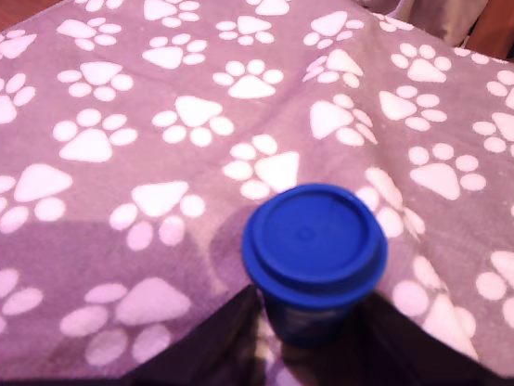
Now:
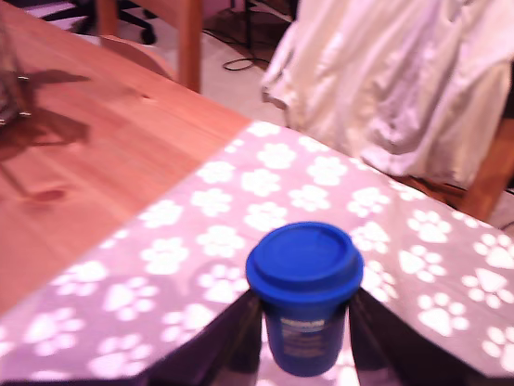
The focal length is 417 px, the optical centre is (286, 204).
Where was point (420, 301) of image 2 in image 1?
[412, 154]
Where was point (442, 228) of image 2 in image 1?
[439, 65]
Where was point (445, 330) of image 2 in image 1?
[451, 192]
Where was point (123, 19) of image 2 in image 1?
out of view
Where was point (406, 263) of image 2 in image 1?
[390, 107]
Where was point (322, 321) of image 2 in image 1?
moved
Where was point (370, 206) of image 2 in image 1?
[336, 34]
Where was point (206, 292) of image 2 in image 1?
[63, 147]
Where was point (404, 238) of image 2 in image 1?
[387, 77]
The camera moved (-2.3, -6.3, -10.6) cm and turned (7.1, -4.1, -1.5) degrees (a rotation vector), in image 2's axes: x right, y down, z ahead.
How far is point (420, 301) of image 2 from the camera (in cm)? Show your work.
Same point in image 1: (412, 154)
Lens distortion: small
Corrected for the turn = (412, 154) rotated by (-7.1, 4.1, 1.5) degrees = (445, 209)
Parallax in y = 209 - 301 = -92 px
Pixels from centre = 209 - 204 = 5 px
Depth = (focal length * move down - pixels from centre * move ahead) / parallax = (417 * (-6.3) - 5 * (-10.6)) / (-92) = (-2627.1 - (-53)) / (-92) = -2574.1 / (-92) = 28.0 cm
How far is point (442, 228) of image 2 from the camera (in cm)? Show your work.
Same point in image 1: (439, 65)
Lens distortion: small
Corrected for the turn = (439, 65) rotated by (-7.1, 4.1, 1.5) degrees = (471, 122)
Parallax in y = 122 - 228 = -106 px
Pixels from centre = 122 - 204 = -82 px
Depth = (focal length * move down - pixels from centre * move ahead) / parallax = (417 * (-6.3) - (-82) * (-10.6)) / (-106) = (-2627.1 - 869.2) / (-106) = -3496.3 / (-106) = 33.0 cm
